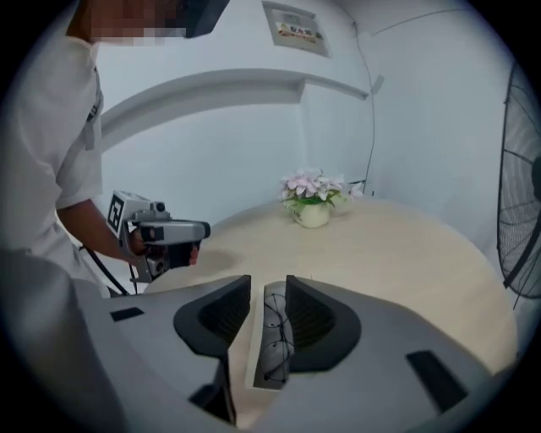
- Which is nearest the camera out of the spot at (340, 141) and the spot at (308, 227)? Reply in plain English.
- Pretty sure it's the spot at (308, 227).
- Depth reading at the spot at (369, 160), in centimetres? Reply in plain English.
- Its depth is about 97.2 cm.
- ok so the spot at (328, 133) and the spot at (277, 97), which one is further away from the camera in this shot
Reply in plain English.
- I think the spot at (328, 133).
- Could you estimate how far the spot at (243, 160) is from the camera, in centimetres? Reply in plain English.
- Around 77.7 cm.
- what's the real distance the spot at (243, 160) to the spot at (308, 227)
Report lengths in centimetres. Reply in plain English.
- 62.1 cm
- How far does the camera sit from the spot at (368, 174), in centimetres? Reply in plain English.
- Approximately 100.4 cm.
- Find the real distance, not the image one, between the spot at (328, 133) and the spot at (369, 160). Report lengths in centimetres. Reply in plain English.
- That's roughly 54.6 cm.
